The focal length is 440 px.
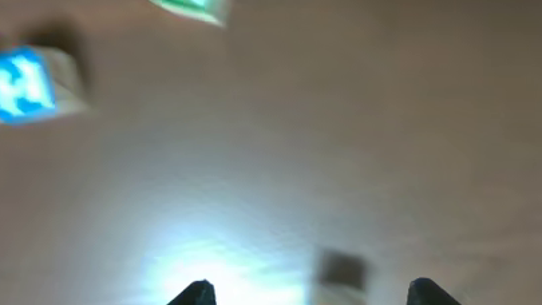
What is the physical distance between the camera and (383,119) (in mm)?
236

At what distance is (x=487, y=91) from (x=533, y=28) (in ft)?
0.133

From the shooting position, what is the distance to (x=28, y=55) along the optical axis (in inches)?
8.43

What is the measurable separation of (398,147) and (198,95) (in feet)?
0.373

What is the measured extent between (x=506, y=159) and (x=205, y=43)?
7.04 inches

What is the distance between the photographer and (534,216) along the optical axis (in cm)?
23.8

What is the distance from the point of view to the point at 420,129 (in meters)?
0.235

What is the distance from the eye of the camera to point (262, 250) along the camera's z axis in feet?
0.834

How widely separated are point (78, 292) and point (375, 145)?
7.70 inches

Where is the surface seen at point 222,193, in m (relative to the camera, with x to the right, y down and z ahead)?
(-0.027, 0.023, 0.250)

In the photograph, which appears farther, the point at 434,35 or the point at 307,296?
the point at 307,296

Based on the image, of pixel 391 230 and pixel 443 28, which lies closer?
pixel 443 28

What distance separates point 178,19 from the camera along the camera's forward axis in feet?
0.774

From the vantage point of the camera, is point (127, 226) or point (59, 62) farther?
point (127, 226)

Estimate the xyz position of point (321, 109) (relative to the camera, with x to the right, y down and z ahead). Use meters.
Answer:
(0.028, -0.024, 0.238)

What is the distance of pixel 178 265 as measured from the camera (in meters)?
0.260

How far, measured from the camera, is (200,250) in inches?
10.12

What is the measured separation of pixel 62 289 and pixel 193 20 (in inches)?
6.93

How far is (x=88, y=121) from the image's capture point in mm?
249

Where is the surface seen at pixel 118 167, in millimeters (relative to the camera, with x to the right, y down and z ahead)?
(-85, 9, 252)

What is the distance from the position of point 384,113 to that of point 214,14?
0.338 feet
